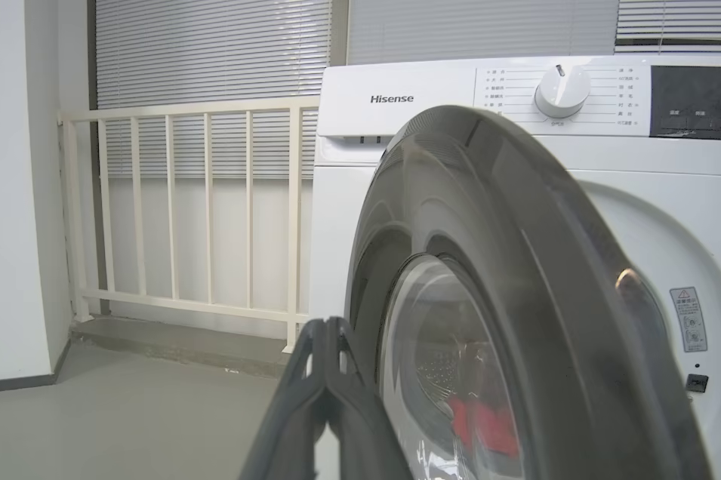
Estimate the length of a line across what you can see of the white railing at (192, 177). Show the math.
Physical size ≈ 68.0 cm
Edges: (188, 103), (201, 311)
Size in the image = √((201 − 188)² + (311 − 103)²) = 208 px
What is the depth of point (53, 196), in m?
1.177
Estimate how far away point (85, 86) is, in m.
1.266
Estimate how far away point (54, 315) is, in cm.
116.6
